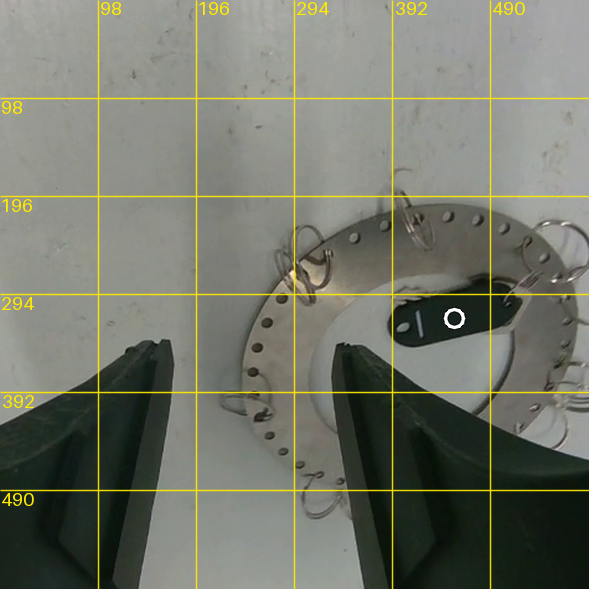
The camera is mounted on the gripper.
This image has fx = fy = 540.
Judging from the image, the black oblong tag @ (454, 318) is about 4.9 centimeters long.
